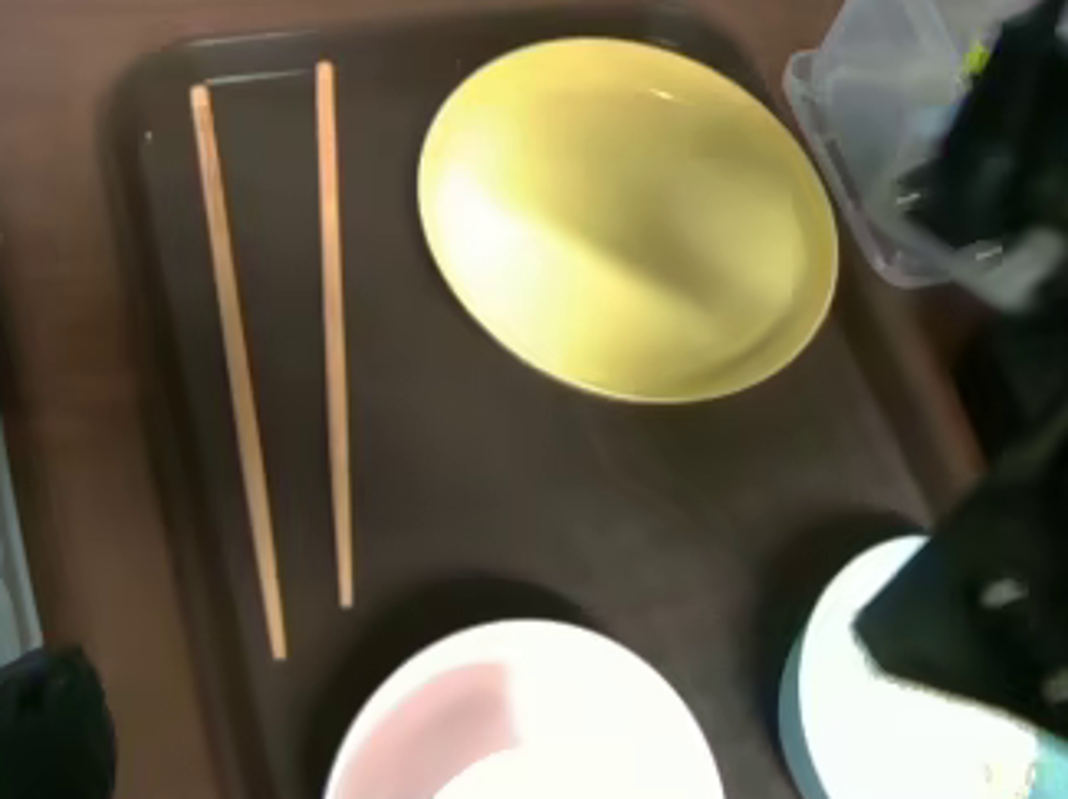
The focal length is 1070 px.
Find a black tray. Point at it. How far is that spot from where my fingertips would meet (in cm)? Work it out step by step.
Where the fingertips would meet: at (577, 708), depth: about 9.5 cm
Black tray: at (658, 524), depth: about 41.1 cm
Ahead = object depth - fingertip depth = 41.1 - 9.5 = 31.6 cm
Right of the fingertips: about 2.8 cm
Down from the fingertips: about 4.1 cm
Total distance = sqrt(ahead^2 + right^2 + down^2) = sqrt(31.6^2 + 2.8^2 + 4.1^2) = 32.0 cm
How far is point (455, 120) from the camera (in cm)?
46.1
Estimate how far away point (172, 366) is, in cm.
39.4
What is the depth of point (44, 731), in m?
0.088
